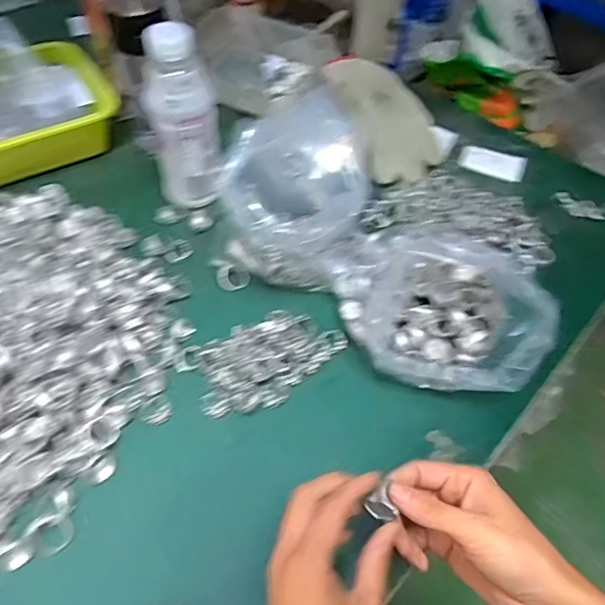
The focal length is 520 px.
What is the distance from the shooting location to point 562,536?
1198mm

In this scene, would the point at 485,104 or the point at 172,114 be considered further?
the point at 485,104

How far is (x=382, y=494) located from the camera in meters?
0.319

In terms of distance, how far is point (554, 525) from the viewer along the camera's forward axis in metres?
1.200

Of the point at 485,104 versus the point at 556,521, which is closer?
the point at 556,521

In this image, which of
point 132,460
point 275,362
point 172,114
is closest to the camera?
point 132,460

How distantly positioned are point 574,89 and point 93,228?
1.437 m

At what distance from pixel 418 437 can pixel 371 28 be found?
0.548m

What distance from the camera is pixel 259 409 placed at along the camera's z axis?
0.459 meters

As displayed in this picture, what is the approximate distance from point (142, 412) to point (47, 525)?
0.108m

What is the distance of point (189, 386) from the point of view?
0.469m

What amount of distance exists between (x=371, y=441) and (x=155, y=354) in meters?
0.211

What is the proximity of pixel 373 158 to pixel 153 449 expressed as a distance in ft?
1.424

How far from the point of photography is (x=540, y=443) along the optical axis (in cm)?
121.4

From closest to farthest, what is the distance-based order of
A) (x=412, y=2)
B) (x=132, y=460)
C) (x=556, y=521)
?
(x=132, y=460) < (x=556, y=521) < (x=412, y=2)

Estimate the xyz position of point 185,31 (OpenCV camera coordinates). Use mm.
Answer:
(-112, -258, 494)

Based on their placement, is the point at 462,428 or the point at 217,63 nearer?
the point at 462,428

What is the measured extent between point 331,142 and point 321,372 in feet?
1.062

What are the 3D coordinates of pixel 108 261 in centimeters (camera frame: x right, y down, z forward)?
(-19.7, -4.1, 52.8)

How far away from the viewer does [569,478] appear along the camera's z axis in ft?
3.920

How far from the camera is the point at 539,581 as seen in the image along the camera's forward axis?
290 millimetres

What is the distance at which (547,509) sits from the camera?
1.202 metres

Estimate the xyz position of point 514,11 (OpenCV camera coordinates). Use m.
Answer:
(0.620, -0.850, 1.517)
